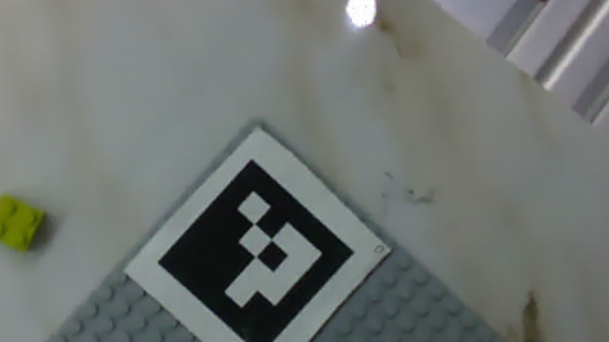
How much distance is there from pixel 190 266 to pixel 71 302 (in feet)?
0.145

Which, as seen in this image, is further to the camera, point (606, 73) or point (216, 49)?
point (606, 73)

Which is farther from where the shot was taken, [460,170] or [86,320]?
[460,170]

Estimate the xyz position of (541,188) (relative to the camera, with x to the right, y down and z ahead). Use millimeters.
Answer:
(86, 7, 320)

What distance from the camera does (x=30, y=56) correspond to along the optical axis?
11.52 inches

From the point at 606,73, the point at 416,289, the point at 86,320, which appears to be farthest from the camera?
the point at 606,73

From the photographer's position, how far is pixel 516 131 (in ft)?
1.050

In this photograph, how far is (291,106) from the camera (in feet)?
1.007

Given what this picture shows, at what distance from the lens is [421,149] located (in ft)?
1.030

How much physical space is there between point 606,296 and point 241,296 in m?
0.134

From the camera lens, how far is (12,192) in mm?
288

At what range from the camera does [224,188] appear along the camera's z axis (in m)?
0.299

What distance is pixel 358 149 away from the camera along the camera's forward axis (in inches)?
12.21

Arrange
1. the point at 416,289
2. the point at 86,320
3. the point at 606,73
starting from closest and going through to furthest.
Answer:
the point at 86,320 → the point at 416,289 → the point at 606,73

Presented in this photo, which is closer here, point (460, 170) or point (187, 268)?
point (187, 268)

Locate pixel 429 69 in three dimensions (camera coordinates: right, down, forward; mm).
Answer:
(45, -37, 316)

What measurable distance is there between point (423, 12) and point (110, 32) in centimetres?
11.4

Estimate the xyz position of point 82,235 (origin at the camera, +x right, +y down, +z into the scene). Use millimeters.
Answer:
(-78, 23, 291)

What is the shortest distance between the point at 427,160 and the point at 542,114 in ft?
0.151

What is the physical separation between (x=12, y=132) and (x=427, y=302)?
161mm

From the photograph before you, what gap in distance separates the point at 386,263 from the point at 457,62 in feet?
0.255

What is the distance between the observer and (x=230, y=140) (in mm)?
302

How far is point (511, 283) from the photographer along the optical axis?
316 mm
